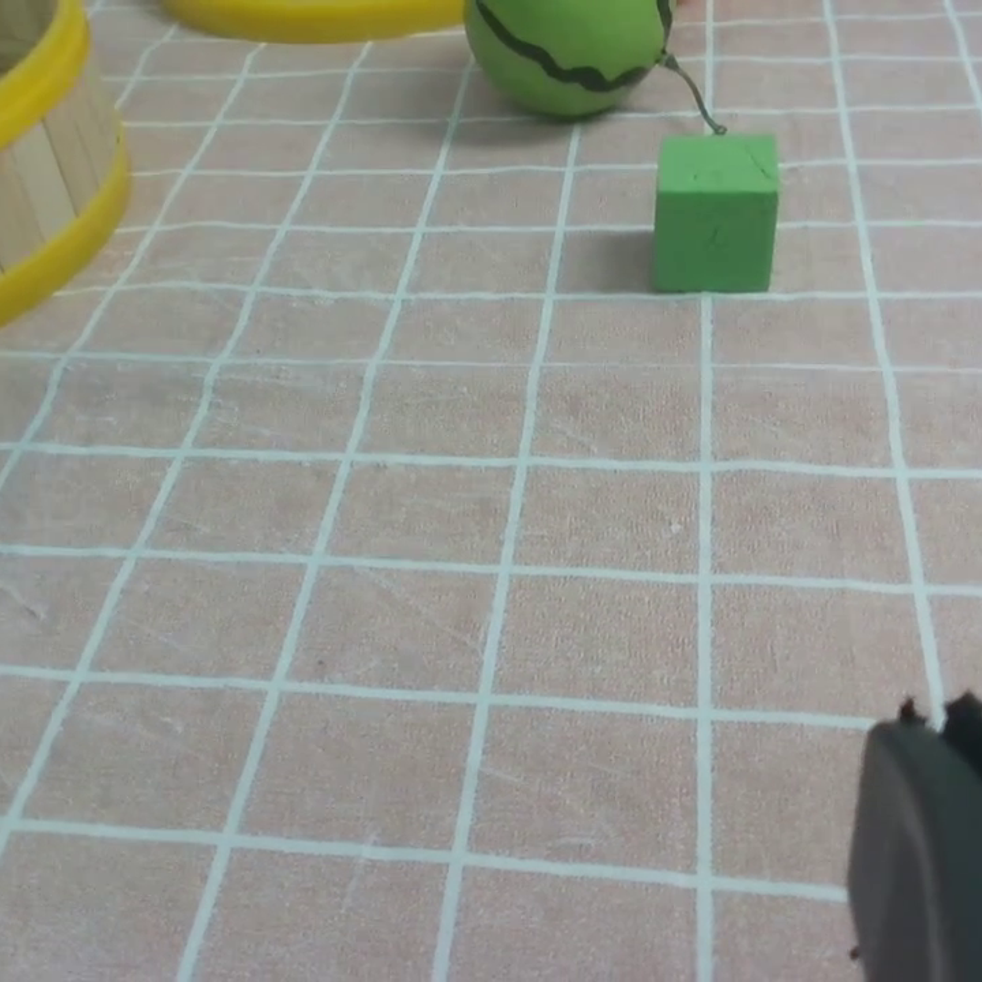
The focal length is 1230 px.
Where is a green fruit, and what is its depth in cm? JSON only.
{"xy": [565, 52], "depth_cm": 43.8}
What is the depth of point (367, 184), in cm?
45.8
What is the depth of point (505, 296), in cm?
39.5
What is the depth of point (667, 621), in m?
0.29
